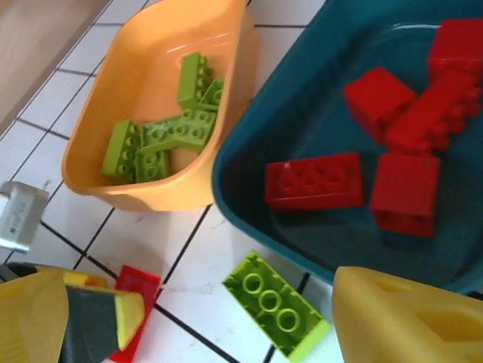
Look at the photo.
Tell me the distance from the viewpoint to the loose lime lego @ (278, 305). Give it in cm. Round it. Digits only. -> 24
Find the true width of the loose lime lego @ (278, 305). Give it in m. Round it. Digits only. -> 0.03
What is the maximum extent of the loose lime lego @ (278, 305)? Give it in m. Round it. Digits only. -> 0.07
